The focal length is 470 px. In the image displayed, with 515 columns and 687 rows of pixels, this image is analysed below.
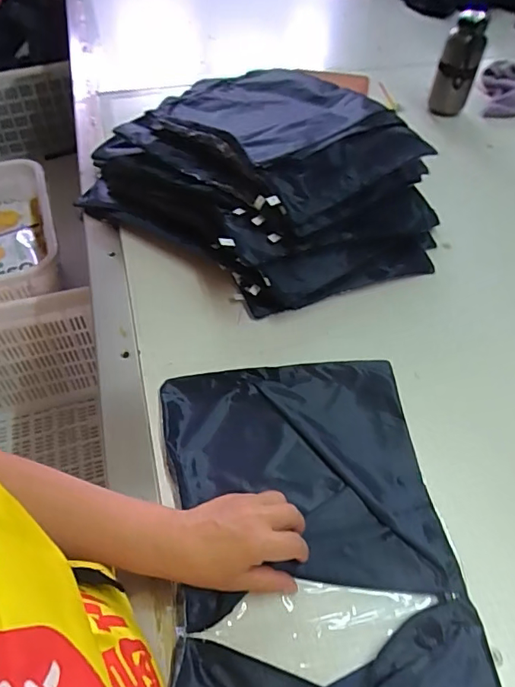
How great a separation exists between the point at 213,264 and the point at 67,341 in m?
0.78

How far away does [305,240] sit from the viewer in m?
0.56

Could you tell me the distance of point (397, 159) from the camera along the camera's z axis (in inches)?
24.31

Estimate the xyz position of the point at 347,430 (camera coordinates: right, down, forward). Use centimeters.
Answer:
(9.7, 9.4, 51.0)

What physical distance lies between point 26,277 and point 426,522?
1174mm

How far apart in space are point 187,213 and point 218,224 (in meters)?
0.07

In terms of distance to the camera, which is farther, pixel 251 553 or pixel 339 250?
pixel 339 250

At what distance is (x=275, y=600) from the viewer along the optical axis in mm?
411

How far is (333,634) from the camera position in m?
0.40

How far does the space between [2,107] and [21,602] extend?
2196mm

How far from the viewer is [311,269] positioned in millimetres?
587

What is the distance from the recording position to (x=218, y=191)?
595 mm

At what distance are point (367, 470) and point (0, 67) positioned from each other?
7.591 feet

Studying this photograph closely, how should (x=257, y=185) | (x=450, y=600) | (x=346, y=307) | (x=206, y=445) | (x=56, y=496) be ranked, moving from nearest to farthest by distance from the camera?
1. (x=56, y=496)
2. (x=450, y=600)
3. (x=206, y=445)
4. (x=257, y=185)
5. (x=346, y=307)

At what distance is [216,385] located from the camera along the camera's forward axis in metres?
0.54

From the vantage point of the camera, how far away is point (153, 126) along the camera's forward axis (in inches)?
26.61

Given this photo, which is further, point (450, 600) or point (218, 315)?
point (218, 315)

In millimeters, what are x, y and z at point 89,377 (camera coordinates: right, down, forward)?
(-485, 97, 1357)

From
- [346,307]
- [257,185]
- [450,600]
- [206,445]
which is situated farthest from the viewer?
[346,307]

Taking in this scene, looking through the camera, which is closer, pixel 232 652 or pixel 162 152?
pixel 232 652

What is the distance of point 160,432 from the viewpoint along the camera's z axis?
0.50 metres

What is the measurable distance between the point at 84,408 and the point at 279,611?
1132mm

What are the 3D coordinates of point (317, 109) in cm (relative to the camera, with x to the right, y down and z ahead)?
(8.8, -34.4, 69.1)
